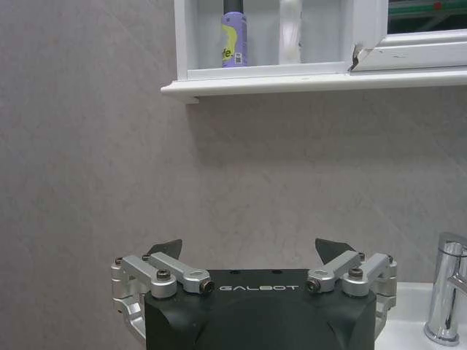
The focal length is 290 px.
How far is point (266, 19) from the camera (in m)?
0.55
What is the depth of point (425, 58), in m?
0.41
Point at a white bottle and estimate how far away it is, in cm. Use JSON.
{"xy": [294, 49], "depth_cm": 46.7}
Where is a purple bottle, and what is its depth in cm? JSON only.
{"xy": [234, 20], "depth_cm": 47.8}
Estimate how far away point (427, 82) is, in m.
0.41
